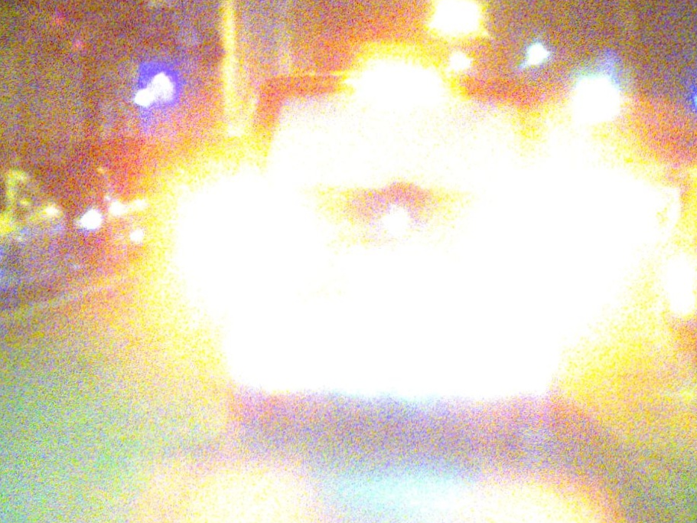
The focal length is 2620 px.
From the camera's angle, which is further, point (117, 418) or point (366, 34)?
point (117, 418)

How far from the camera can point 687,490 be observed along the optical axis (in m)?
12.1

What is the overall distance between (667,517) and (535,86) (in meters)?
2.99

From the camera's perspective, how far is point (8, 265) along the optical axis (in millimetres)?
26071

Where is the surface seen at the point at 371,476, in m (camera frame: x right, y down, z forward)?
(0.12, 1.07, 13.18)

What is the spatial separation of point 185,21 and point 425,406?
213ft

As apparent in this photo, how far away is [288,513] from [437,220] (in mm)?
2606

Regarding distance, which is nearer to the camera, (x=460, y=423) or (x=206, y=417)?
(x=460, y=423)

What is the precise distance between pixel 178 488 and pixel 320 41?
2.79 metres

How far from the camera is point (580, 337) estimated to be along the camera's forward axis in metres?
13.4

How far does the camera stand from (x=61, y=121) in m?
55.1

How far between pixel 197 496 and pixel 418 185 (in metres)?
2.55

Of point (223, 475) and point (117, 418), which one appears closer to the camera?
point (223, 475)

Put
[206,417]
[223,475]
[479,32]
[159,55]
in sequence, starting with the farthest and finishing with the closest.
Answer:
[159,55]
[206,417]
[479,32]
[223,475]

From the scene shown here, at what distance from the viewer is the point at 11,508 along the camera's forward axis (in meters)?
11.1

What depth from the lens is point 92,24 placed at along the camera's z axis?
184ft

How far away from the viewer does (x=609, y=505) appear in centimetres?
1159

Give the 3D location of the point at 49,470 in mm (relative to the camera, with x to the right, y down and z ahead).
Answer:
(-1402, 973, 12272)

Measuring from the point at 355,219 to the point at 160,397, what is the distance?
3.26 m

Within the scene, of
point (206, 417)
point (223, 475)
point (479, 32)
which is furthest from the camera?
point (206, 417)

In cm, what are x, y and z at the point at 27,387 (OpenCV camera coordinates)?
(-206, 80, 1676)

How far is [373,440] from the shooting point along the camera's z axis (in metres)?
13.4

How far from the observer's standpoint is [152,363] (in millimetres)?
17968
